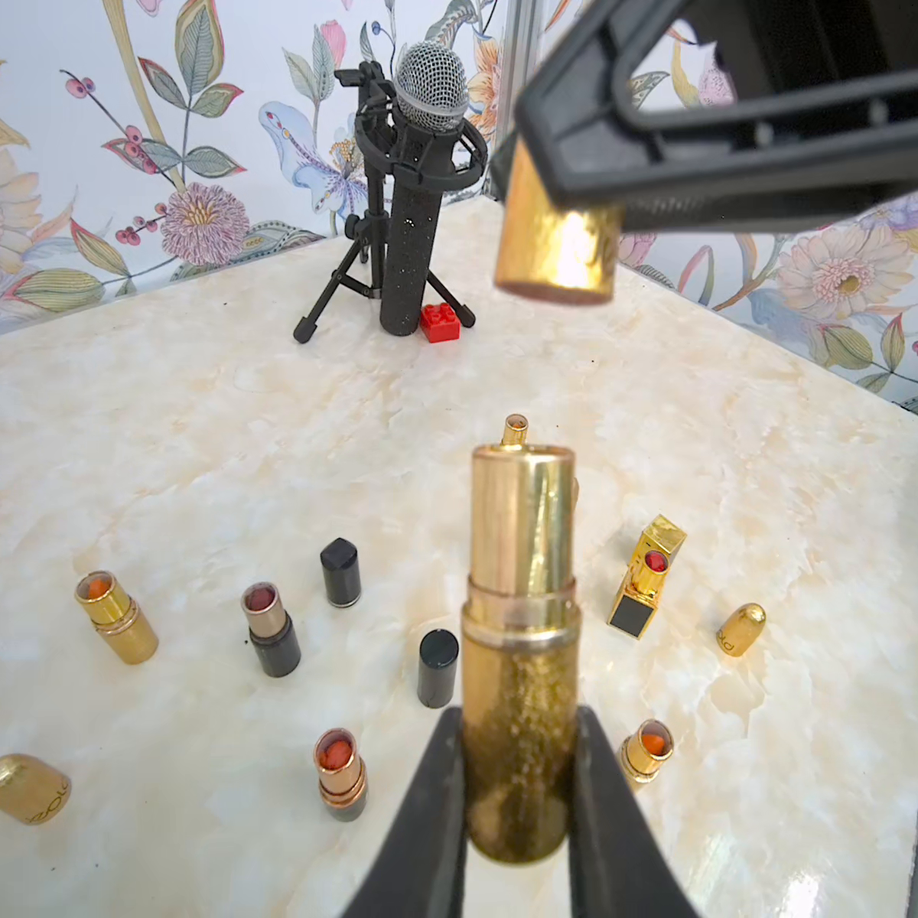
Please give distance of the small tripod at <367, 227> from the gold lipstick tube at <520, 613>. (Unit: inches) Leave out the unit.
18.6
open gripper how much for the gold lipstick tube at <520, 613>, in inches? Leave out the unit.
0.7
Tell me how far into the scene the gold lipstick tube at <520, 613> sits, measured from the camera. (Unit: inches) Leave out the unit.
3.2
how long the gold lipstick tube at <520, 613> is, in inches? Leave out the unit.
2.5
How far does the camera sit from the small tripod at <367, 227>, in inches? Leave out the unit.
18.8
